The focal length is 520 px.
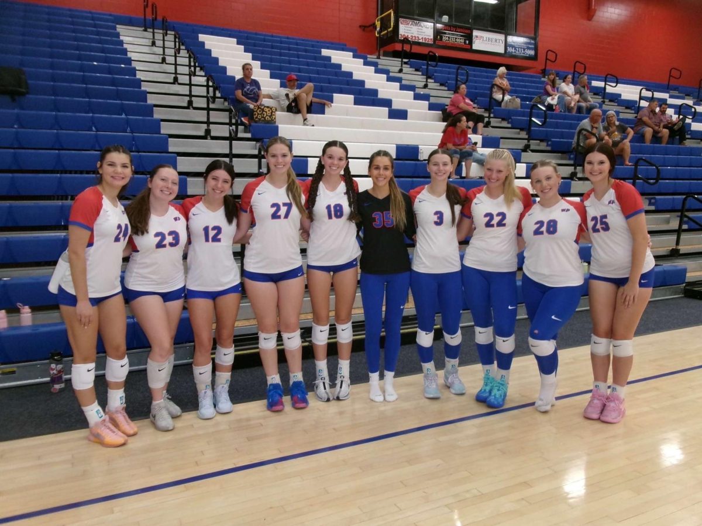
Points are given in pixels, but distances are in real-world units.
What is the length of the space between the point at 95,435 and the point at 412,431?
63.2 inches

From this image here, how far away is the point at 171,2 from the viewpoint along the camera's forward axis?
34.7 feet

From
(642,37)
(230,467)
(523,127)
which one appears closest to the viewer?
(230,467)

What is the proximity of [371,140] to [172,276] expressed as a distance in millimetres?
5168

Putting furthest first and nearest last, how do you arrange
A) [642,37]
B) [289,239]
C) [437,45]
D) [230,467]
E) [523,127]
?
1. [642,37]
2. [437,45]
3. [523,127]
4. [289,239]
5. [230,467]

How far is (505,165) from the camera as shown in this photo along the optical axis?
9.43 ft

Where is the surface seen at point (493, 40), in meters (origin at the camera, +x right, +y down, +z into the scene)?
(3.68, -5.77, 13.45)

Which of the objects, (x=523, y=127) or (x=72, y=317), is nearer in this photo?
(x=72, y=317)

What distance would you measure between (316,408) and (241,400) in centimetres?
48

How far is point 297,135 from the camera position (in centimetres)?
682

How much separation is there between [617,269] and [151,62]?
775 cm

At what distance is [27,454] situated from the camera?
2.48 metres

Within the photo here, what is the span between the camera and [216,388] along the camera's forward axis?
9.86ft

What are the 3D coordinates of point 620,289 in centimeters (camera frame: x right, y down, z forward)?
(144, 14, 279)

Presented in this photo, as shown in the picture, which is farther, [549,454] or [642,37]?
[642,37]

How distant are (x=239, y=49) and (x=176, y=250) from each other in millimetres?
8010

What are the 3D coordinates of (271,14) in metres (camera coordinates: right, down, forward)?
(-1.75, -5.47, 11.46)

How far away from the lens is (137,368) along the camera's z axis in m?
3.51

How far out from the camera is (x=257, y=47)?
395 inches

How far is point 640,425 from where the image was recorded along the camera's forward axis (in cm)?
283

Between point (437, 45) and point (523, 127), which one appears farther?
point (437, 45)

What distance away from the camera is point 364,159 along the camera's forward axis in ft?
22.2

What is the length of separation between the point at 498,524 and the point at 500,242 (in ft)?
4.86
